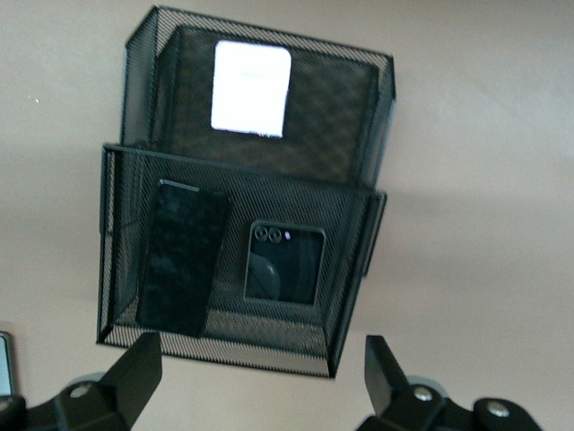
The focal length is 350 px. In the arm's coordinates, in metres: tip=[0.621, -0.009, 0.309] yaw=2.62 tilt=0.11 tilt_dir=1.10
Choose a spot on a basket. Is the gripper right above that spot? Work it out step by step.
Basket: pixel (377, 215)
Spot straight below the gripper: (277, 208)
Error right in the image ≈ 0.098 m
Error up in the image ≈ 0.020 m, after correcting for the viewing angle (in raw pixels, the point is below the landing spot)
Image right, in the arm's axes = (cos(yaw), sin(yaw)) = (cos(2.62), sin(2.62)) = (-0.867, 0.498)
Image up, in the arm's axes = (-sin(yaw), cos(yaw)) = (-0.498, -0.867)
Move = error right * image right + error up * image up = 0.098 * (-0.867, 0.498) + 0.020 * (-0.498, -0.867) = (-0.095, 0.031) m
New position = tip + move = (0.621, -0.009) + (-0.095, 0.031) = (0.526, 0.022) m
Distance to move = sqrt((-0.095)^2 + 0.031^2) = 0.100 m
Lined up (within 0.02 m)? 0.100 >= 0.02, so no
